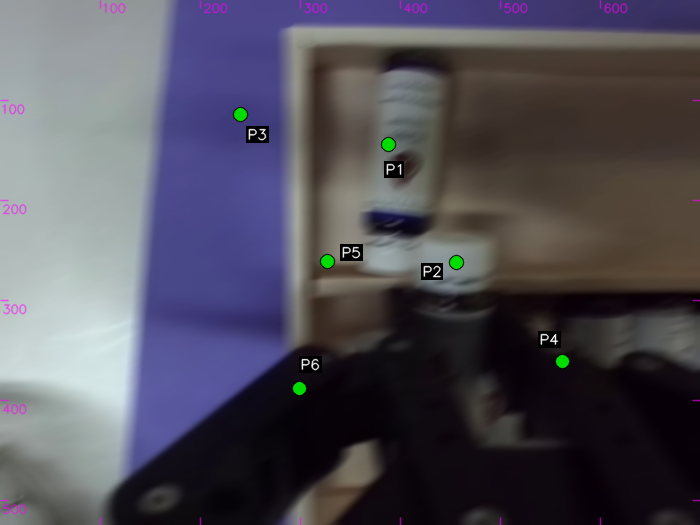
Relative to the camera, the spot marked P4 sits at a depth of twelve centimetres.
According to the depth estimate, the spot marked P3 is twenty-one centimetres from the camera.
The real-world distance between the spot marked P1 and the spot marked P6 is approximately eleven centimetres.
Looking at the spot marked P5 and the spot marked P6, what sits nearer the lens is the spot marked P6.
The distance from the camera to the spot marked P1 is nineteen centimetres.
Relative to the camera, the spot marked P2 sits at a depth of fifteen centimetres.
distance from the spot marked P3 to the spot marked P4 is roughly fifteen centimetres
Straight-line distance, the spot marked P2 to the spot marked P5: seven centimetres.
